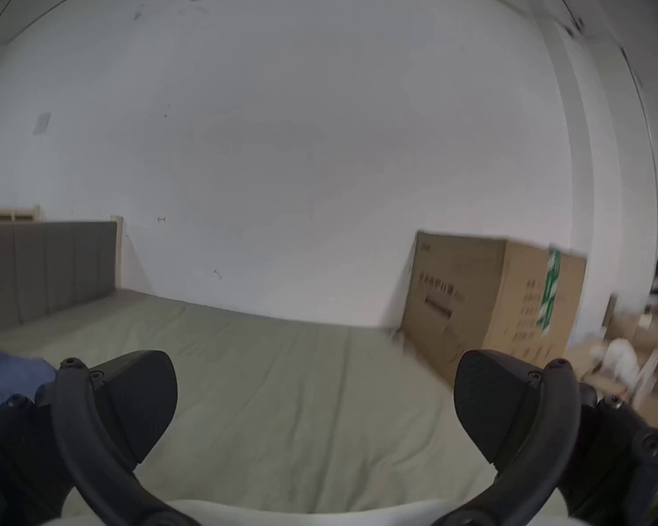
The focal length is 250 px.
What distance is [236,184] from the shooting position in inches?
41.39

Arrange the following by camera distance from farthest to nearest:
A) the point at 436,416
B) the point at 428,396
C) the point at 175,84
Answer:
the point at 175,84 > the point at 428,396 > the point at 436,416

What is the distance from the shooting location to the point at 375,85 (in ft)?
3.369

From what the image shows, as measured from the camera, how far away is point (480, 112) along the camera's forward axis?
1.078 metres

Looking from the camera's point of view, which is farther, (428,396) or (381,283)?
(381,283)

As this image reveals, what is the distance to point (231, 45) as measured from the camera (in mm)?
914

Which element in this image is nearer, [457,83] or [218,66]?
[218,66]

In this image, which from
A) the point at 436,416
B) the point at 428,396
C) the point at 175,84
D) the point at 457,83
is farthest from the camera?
the point at 457,83

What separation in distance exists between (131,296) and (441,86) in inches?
76.46

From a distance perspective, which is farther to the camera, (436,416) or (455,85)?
(455,85)

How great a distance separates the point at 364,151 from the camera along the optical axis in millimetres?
1086

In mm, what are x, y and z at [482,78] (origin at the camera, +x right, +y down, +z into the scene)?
(953, -1062, 1037)

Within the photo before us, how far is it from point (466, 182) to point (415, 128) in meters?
0.388

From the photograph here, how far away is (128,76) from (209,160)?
0.860 m

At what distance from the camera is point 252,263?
3.644 feet

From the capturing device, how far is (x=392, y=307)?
3.995 feet

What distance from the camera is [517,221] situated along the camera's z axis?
119.1 cm

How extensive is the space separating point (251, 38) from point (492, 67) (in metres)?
1.476

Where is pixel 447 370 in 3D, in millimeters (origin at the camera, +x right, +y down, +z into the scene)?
(411, 376, 764)

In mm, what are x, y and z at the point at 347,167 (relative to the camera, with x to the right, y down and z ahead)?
(90, -437, 1092)

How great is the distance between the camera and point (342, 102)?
1.033 metres

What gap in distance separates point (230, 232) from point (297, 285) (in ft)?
1.282

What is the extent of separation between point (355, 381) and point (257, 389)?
294 millimetres
